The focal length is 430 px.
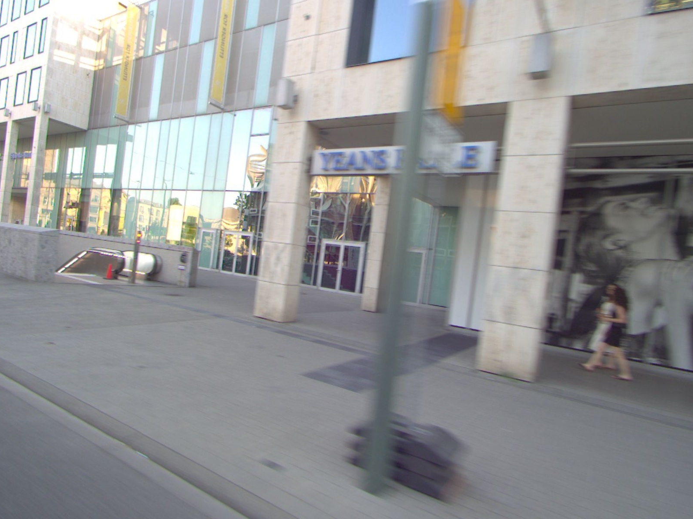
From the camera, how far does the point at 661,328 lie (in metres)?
8.45

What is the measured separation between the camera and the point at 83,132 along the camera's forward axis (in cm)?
3383

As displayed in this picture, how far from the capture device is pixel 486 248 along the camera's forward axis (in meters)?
10.3

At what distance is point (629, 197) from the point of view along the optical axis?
891 cm

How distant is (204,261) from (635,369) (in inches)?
864

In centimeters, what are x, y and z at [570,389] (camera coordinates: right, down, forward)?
(335, 188, 648)

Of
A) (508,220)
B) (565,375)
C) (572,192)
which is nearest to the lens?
(508,220)

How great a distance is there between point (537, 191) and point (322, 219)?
14821 millimetres

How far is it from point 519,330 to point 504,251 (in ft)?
3.98

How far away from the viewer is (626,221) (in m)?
8.91

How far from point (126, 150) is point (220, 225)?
1178 centimetres

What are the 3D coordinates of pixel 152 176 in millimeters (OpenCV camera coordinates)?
(-13076, -5362, 28446)

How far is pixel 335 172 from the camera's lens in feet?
29.1

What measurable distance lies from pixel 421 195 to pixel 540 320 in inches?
181

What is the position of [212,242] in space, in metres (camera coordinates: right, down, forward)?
(-7.86, -0.93, 24.83)

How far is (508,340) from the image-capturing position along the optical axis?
6758mm

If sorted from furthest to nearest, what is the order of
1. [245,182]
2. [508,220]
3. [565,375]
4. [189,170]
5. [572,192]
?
[189,170]
[245,182]
[572,192]
[565,375]
[508,220]

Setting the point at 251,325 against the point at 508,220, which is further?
the point at 251,325

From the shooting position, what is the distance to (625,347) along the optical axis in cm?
752

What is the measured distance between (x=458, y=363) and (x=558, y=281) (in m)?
3.65

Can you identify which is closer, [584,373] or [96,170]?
[584,373]

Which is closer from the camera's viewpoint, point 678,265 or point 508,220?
point 508,220

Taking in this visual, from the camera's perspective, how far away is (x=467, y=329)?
10356mm
